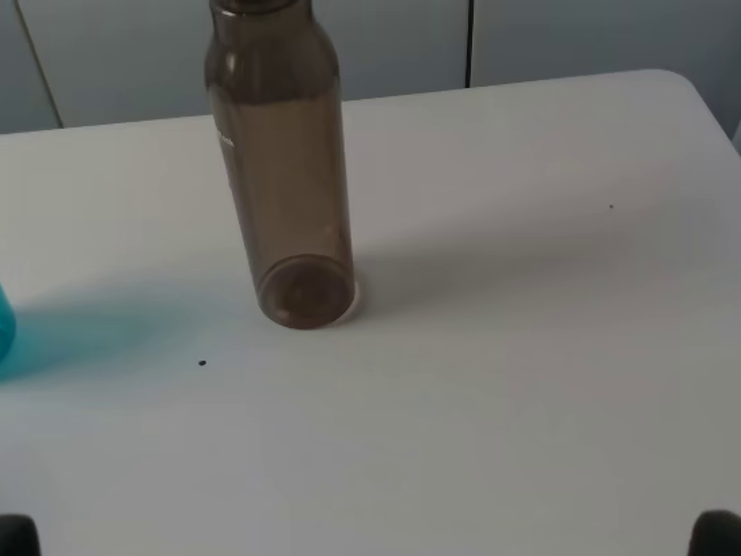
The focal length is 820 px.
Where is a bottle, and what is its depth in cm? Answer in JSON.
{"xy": [273, 87], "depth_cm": 39.0}
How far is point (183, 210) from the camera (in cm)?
59.0
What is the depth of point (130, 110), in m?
0.81
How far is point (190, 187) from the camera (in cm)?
60.7
